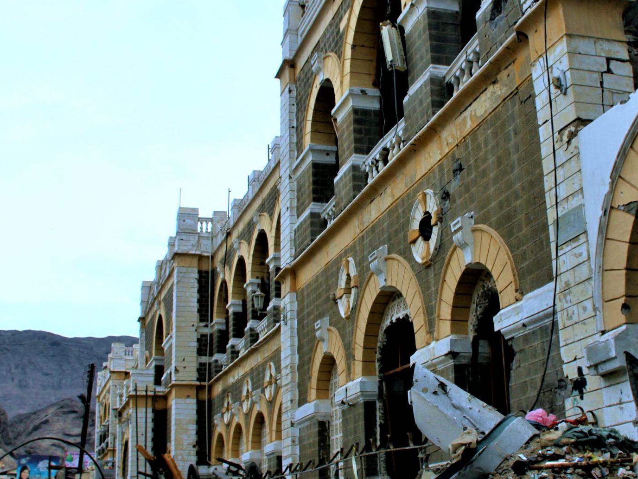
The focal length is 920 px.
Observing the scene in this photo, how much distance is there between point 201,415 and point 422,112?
18682 mm

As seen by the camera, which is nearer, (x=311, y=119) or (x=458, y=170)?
(x=458, y=170)

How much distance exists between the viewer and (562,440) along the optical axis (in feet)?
21.5

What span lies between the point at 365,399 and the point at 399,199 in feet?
10.2

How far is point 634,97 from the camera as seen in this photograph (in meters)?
7.62

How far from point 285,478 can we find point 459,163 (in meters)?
8.35

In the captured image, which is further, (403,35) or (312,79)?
(312,79)

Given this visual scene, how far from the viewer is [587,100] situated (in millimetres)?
8281

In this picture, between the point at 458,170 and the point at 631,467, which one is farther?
the point at 458,170

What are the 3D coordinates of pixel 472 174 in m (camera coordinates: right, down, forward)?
(1.72, -0.73, 10.22)

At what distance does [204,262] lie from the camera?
29290mm

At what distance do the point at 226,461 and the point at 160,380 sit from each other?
69.6 feet

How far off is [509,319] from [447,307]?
1.63 metres

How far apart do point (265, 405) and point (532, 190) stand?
40.8 ft

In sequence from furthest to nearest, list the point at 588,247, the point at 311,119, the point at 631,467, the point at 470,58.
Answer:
1. the point at 311,119
2. the point at 470,58
3. the point at 588,247
4. the point at 631,467

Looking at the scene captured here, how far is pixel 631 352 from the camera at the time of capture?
7.37m

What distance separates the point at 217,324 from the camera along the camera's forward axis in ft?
91.5

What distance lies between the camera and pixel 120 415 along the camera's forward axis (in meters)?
40.1

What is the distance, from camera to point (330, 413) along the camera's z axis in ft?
51.1

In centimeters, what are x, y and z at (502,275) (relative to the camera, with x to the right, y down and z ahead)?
(190, 37, 943)

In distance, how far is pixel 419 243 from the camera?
11546 mm

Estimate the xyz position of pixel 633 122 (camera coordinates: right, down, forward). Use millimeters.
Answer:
(2614, -968, 7506)

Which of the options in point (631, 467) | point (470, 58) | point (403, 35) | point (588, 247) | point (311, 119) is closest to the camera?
point (631, 467)
